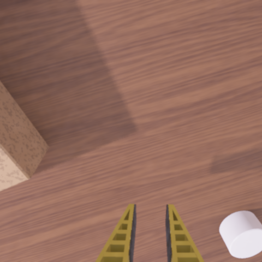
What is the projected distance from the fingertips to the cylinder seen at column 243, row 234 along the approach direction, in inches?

1.0in

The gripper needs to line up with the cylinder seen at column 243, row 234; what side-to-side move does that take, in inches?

3.1in to the right

